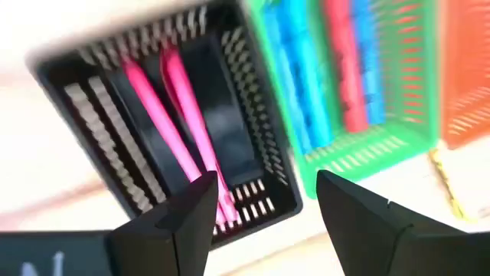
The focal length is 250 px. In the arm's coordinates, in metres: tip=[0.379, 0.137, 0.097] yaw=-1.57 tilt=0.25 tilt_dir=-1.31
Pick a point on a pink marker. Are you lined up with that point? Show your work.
Pink marker: at (174, 73)
Spot straight below the gripper: (229, 128)
Offset right in the image ≈ -0.041 m
Offset up in the image ≈ 0.045 m
Image right, in the arm's axes = (cos(yaw), sin(yaw)) = (cos(-1.57), sin(-1.57)) = (0.001, -1.000)
Image up, in the arm's axes = (-sin(yaw), cos(yaw)) = (1.000, 0.001)
Move = offset right · image right + offset up · image up = -0.041 · (0.001, -1.000) + 0.045 · (1.000, 0.001) = (0.045, 0.041) m
Goal = tip + move = (0.379, 0.137) + (0.045, 0.041) = (0.424, 0.178) m
Distance to move = √(0.045² + 0.041²) = 0.061 m
Lined up (within 0.02 m)? 0.061 ≥ 0.02, so no
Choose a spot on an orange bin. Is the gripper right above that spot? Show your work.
Orange bin: at (467, 12)
Spot straight below the gripper: (229, 128)
Offset right in the image ≈ 0.214 m
Offset up in the image ≈ 0.096 m
Image right, in the arm's axes = (cos(yaw), sin(yaw)) = (cos(-1.57), sin(-1.57)) = (0.001, -1.000)
Image up, in the arm's axes = (-sin(yaw), cos(yaw)) = (1.000, 0.001)
Move = offset right · image right + offset up · image up = 0.214 · (0.001, -1.000) + 0.096 · (1.000, 0.001) = (0.096, -0.214) m
Goal = tip + move = (0.379, 0.137) + (0.096, -0.214) = (0.475, -0.077) m
Distance to move = √(0.096² + (-0.214)²) = 0.235 m
Lined up (within 0.02 m)? 0.235 ≥ 0.02, so no
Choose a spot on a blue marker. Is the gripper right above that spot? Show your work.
Blue marker: at (363, 15)
Spot straight below the gripper: (229, 128)
Offset right in the image ≈ 0.100 m
Offset up in the image ≈ 0.087 m
Image right, in the arm's axes = (cos(yaw), sin(yaw)) = (cos(-1.57), sin(-1.57)) = (0.001, -1.000)
Image up, in the arm's axes = (-sin(yaw), cos(yaw)) = (1.000, 0.001)
Move = offset right · image right + offset up · image up = 0.100 · (0.001, -1.000) + 0.087 · (1.000, 0.001) = (0.087, -0.100) m
Goal = tip + move = (0.379, 0.137) + (0.087, -0.100) = (0.466, 0.037) m
Distance to move = √(0.087² + (-0.100)²) = 0.133 m
Lined up (within 0.02 m)? 0.133 ≥ 0.02, so no
